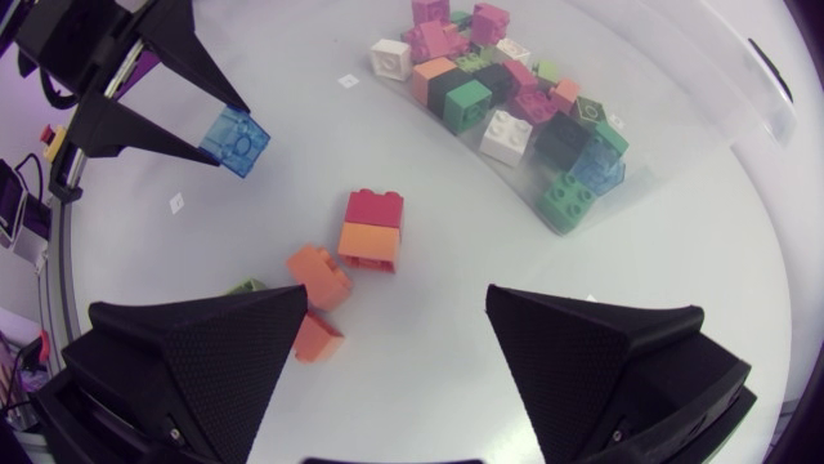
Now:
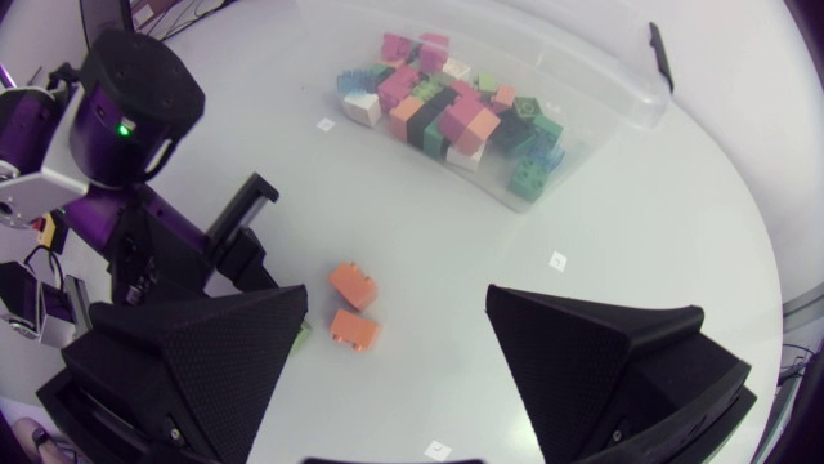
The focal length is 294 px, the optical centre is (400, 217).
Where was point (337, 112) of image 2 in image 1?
[365, 71]
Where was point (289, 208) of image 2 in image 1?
[279, 164]
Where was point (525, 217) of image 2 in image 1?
[563, 242]
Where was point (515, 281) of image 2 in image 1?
hidden
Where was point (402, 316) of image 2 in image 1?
[374, 329]
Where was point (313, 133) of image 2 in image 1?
[333, 86]
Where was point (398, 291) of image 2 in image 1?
[377, 297]
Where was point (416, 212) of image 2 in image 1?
[428, 201]
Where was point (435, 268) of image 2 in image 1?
[433, 279]
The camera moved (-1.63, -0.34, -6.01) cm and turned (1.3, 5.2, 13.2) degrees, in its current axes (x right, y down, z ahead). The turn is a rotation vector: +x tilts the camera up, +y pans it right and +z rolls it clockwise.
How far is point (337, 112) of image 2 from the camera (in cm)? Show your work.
Match in image 1: (365, 71)
Lens distortion: too large to triangulate
Depth by eye ≈ 32.2 cm
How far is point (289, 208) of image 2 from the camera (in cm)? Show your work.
Match in image 1: (279, 164)
Lens distortion: too large to triangulate
Depth by eye ≈ 27.2 cm
